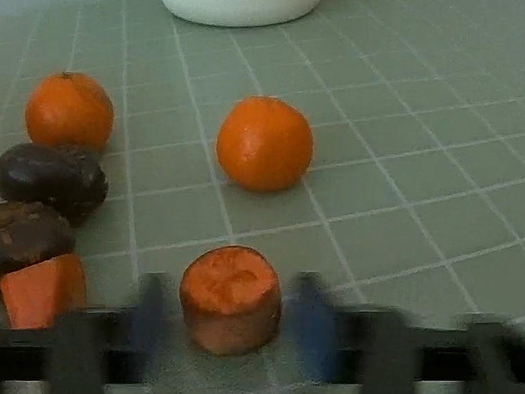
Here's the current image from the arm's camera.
Sweeping your gaze from the left side of the picture, which of the dark brown fruit at (14, 239) or the short orange carrot chunk would you notice later?
Answer:
the short orange carrot chunk
If this picture were rotated 180 degrees, would the dark brown fruit at (14, 239) end up to the right or left of the short orange carrot chunk?
Answer:
right
